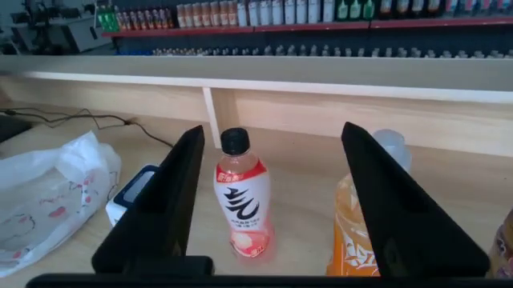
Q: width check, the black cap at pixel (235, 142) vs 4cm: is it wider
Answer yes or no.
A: No
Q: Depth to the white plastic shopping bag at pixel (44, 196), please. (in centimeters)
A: From the viewpoint of this photo, the white plastic shopping bag at pixel (44, 196) is 52.4cm away.
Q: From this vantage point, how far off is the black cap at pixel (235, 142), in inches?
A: The distance from the camera to the black cap at pixel (235, 142) is 10.2in.
